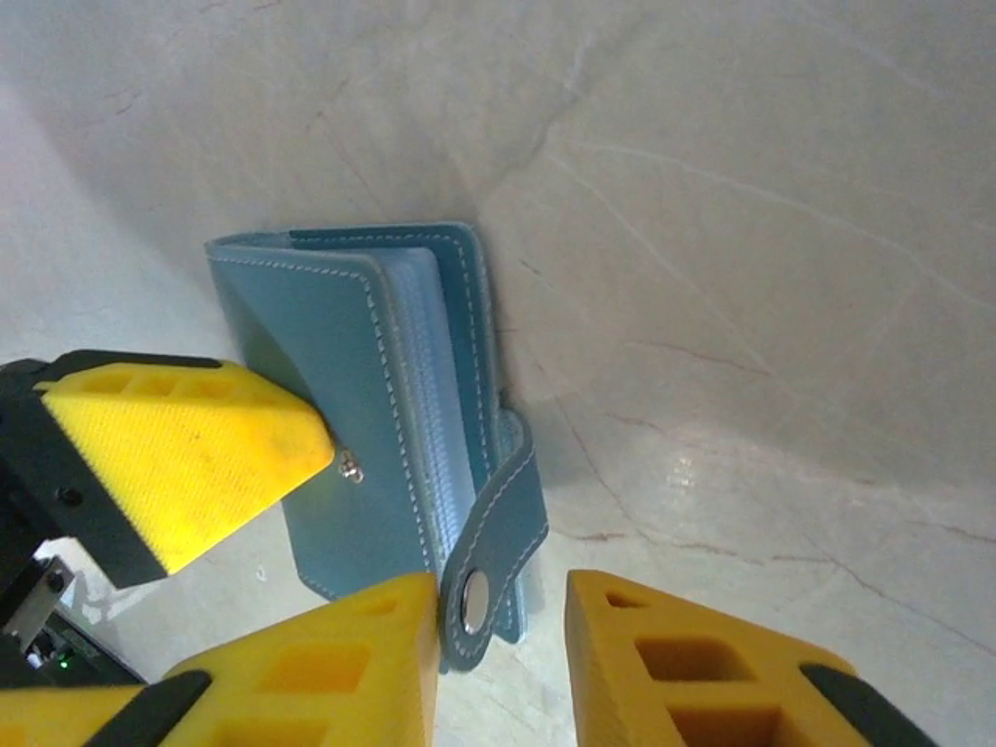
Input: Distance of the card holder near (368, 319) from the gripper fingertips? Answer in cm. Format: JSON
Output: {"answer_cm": 6.0}
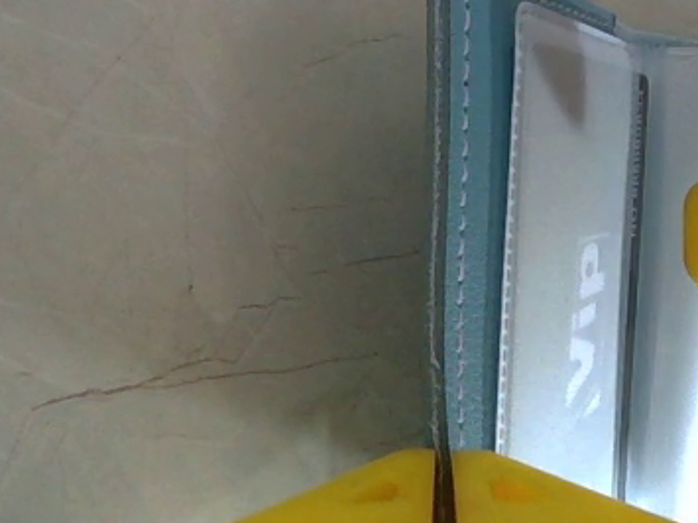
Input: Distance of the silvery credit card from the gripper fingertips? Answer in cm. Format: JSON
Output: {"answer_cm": 5.6}
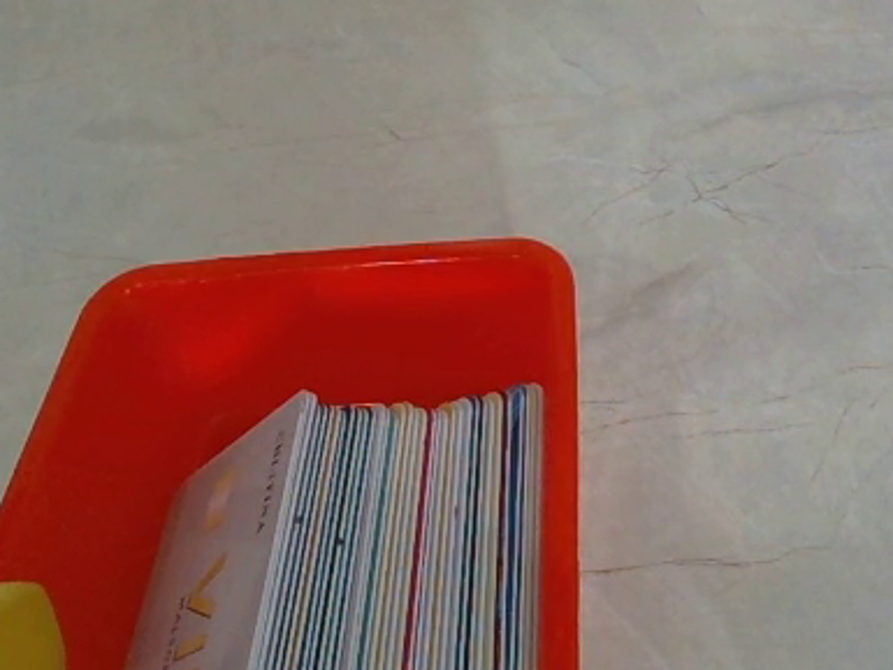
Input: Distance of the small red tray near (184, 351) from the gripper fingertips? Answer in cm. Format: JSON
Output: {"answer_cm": 11.4}
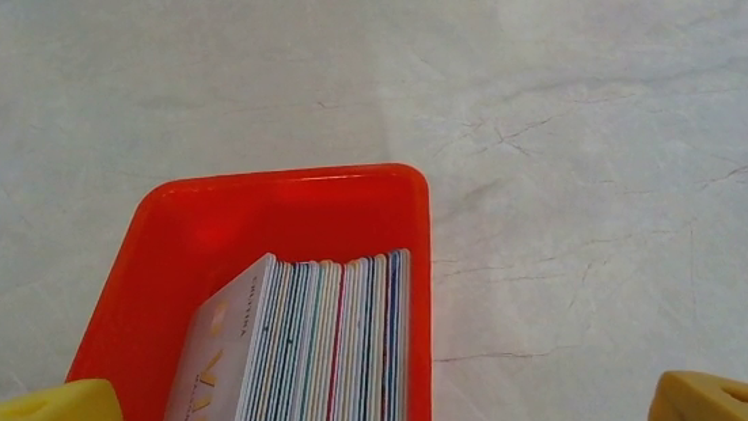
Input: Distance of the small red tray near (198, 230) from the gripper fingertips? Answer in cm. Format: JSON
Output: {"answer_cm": 11.3}
